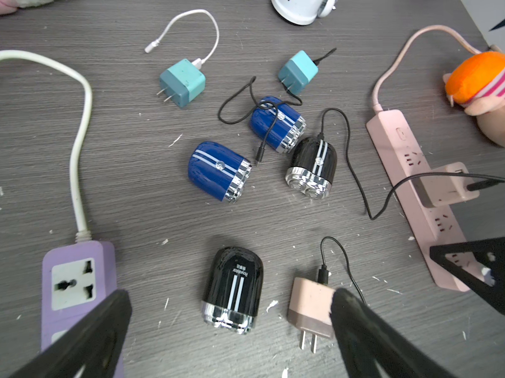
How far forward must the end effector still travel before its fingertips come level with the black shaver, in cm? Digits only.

17.3

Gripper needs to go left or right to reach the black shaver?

right

